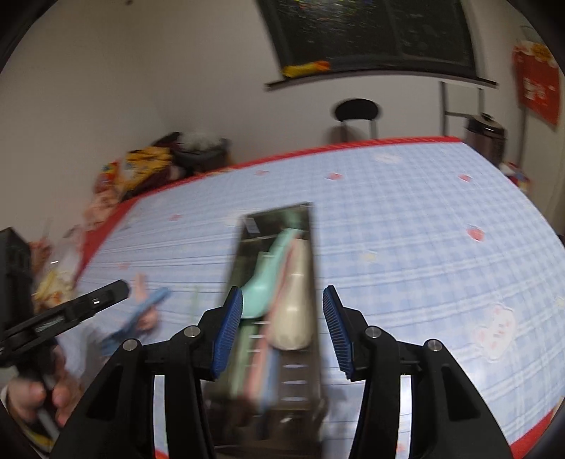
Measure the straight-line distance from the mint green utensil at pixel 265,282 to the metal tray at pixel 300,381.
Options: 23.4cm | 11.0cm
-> 11.0cm
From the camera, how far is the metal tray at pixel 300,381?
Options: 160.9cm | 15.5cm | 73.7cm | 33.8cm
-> 15.5cm
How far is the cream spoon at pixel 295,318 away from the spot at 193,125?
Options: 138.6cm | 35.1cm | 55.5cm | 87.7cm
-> 138.6cm
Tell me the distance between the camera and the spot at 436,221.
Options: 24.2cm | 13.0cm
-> 24.2cm
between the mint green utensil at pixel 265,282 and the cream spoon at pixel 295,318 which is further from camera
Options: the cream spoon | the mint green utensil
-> the mint green utensil
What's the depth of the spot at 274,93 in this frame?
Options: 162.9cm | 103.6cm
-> 103.6cm
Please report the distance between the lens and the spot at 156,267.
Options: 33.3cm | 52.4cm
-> 33.3cm
